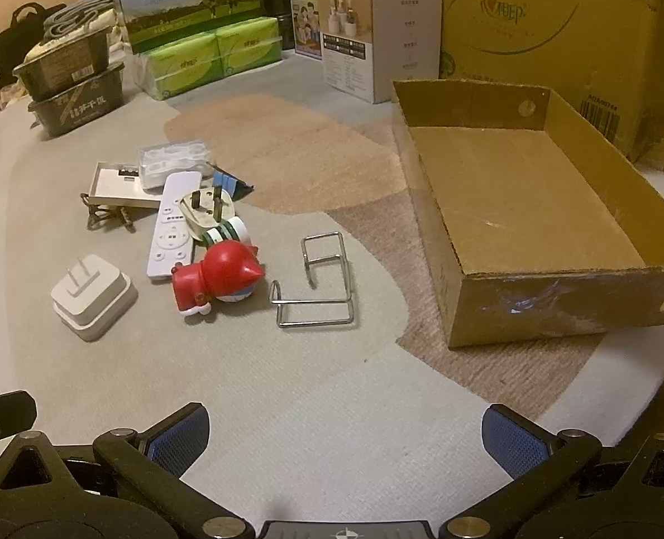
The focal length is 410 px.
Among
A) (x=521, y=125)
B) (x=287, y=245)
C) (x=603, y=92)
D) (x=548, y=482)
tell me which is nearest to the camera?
(x=548, y=482)

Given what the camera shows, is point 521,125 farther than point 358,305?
Yes

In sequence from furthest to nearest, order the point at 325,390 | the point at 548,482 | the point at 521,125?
the point at 521,125
the point at 325,390
the point at 548,482

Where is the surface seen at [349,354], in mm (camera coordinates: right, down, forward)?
(12, 56, 270)

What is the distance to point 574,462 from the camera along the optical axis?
0.066m

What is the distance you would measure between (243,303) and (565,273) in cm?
22.4

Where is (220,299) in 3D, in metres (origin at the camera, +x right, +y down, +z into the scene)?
(-0.085, 0.022, 0.313)

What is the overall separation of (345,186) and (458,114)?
0.196 meters

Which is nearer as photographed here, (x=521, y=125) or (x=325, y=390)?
(x=325, y=390)

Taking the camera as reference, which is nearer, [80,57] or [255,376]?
[255,376]

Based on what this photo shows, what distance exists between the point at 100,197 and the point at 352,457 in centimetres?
34.2

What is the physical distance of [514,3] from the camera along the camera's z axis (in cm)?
41.9

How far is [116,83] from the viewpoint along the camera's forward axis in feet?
2.236

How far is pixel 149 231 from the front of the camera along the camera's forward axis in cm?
38.8

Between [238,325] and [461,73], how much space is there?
1.652ft

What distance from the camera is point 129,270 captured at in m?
0.348

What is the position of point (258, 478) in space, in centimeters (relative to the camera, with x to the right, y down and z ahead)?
(-4.2, 11.7, 21.3)

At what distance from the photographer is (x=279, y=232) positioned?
36.7 centimetres

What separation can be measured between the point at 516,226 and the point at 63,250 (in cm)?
45.4

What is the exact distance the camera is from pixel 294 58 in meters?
0.776

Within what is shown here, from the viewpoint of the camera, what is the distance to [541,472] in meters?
0.065

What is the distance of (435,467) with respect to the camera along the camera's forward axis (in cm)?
20.9

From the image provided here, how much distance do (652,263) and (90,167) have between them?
2.237 ft
